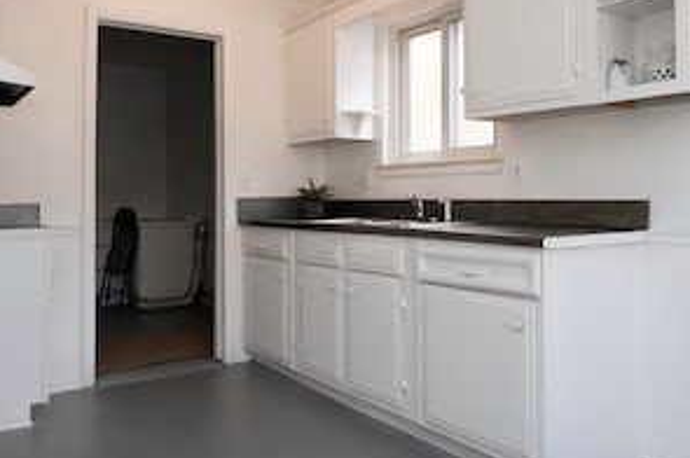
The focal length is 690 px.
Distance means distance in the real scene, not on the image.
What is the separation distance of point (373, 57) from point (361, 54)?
8 cm

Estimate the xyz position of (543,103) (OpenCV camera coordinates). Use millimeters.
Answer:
(779, -486, 2691)

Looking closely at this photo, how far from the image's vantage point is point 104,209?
7.40 metres

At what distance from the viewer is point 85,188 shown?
3.88 meters

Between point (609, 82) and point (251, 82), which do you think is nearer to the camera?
point (609, 82)

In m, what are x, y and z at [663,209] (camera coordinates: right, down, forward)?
(1.21, -0.07, 2.59)

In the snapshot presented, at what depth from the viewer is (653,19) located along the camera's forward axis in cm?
262

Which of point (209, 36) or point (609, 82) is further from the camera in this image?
point (209, 36)

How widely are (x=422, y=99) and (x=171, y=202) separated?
4.33m

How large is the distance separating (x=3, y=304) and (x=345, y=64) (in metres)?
2.23

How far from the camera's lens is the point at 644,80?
8.49ft

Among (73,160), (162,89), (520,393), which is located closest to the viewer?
(520,393)

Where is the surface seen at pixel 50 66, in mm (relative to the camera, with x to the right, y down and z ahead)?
(-1577, -868, 3828)

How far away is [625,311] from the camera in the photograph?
101 inches

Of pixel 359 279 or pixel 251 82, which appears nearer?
pixel 359 279

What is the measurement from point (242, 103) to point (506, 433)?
286 centimetres

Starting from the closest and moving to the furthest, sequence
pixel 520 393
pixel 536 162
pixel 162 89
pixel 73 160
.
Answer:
1. pixel 520 393
2. pixel 536 162
3. pixel 73 160
4. pixel 162 89

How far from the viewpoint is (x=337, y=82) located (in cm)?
409

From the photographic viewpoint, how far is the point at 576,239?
231 cm

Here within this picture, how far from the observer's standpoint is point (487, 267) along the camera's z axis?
248 centimetres

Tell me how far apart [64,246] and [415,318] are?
6.84 ft

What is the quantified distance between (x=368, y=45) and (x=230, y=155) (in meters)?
1.10

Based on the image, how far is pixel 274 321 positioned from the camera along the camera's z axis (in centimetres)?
398
